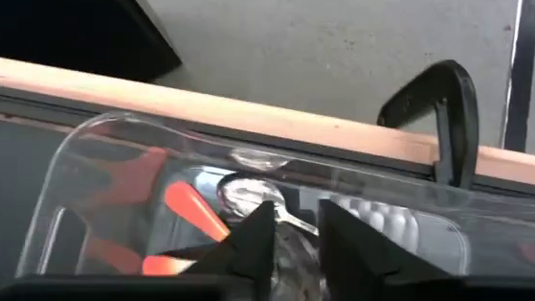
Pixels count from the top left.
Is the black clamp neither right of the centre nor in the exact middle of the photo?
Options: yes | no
no

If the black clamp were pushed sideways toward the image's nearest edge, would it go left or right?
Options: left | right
right

